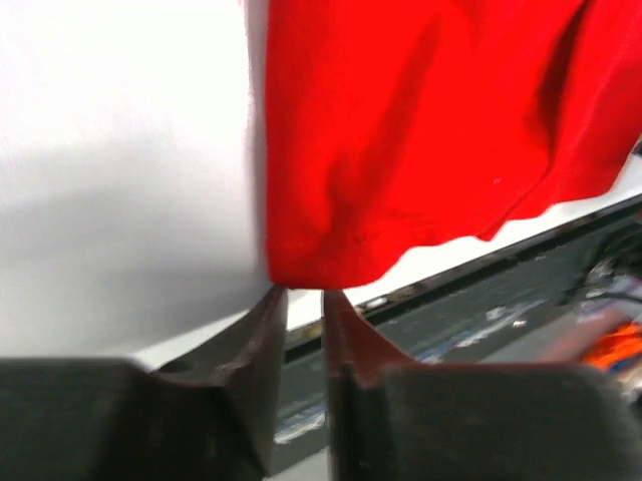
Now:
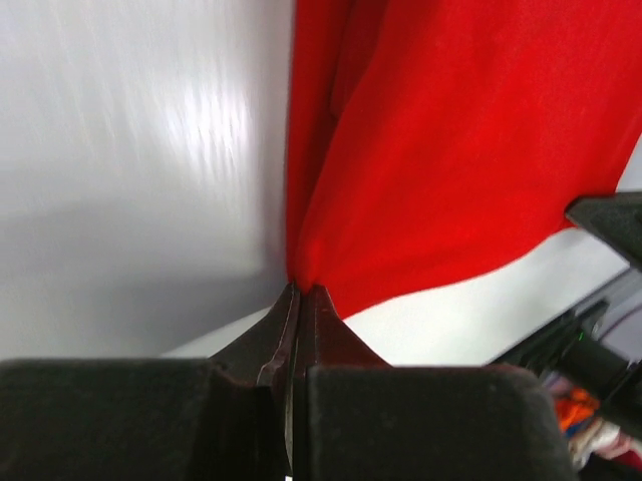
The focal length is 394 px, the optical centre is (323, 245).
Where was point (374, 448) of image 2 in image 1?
on the gripper
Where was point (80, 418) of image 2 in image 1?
on the gripper
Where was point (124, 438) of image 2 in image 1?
on the gripper
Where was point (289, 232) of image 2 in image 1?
moved
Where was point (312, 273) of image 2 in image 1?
moved
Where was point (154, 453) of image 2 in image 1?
on the gripper
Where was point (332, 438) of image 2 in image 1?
on the gripper
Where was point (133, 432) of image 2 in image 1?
on the gripper
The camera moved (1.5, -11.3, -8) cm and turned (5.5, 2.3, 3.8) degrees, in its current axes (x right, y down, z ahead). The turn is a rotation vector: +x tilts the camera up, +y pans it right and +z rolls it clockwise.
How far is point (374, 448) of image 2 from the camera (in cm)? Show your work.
Match in image 1: it moves with the camera, so can't triangulate
Depth by eye ~ 3.0 cm
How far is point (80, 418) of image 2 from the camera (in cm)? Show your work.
Match in image 1: it moves with the camera, so can't triangulate
Depth by eye ~ 3.1 cm
